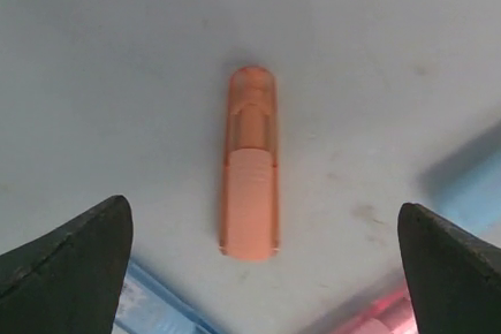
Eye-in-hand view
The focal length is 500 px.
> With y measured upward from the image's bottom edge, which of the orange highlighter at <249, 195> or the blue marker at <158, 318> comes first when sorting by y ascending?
the blue marker
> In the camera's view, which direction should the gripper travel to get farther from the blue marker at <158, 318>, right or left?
right
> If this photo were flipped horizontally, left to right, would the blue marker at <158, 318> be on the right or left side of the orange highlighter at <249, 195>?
right
